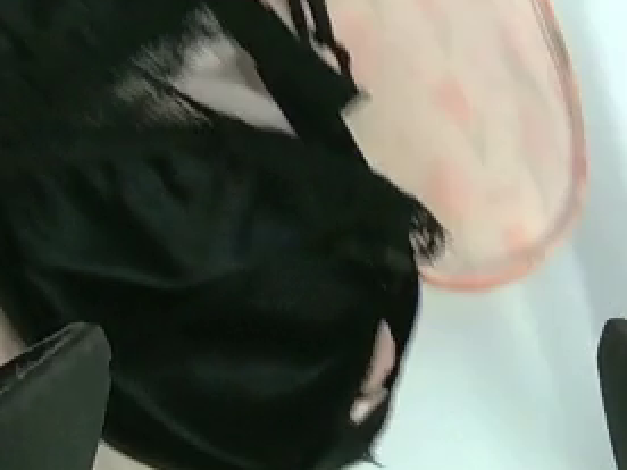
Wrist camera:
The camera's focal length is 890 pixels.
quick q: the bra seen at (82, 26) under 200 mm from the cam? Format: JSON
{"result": false}
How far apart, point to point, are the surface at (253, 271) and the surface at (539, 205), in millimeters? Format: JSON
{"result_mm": 181}
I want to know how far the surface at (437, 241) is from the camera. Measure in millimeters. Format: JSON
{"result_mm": 322}
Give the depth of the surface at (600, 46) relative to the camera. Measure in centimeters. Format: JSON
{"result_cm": 50.4}
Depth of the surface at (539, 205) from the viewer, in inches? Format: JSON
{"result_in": 16.2}
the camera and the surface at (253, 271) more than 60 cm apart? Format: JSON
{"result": false}
